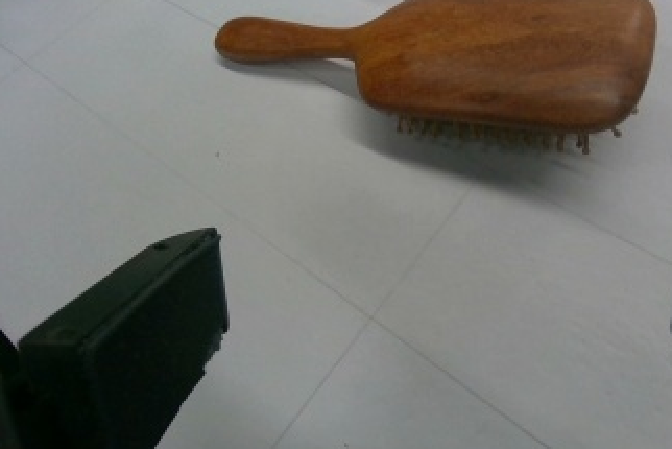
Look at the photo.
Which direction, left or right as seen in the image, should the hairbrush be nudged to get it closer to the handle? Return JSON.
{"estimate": "left"}
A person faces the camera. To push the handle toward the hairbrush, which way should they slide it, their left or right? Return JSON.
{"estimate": "left"}
